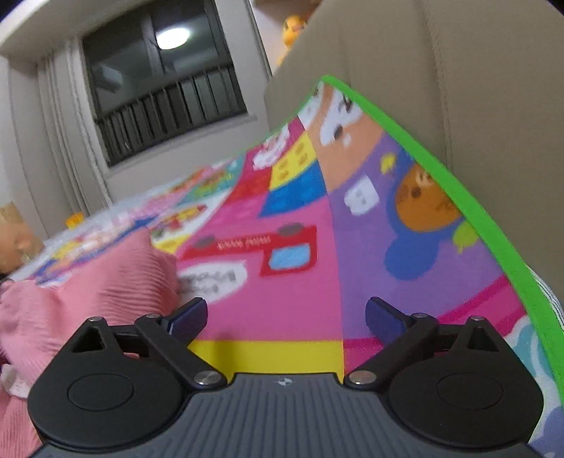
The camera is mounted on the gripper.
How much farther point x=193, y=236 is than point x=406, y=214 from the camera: 6.7 inches.
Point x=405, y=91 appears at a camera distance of 8.1 inches.
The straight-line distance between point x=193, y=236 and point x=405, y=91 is 12.3 inches.
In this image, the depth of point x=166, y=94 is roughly 74.1 inches.
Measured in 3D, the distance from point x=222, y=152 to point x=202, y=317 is 84.1 inches.
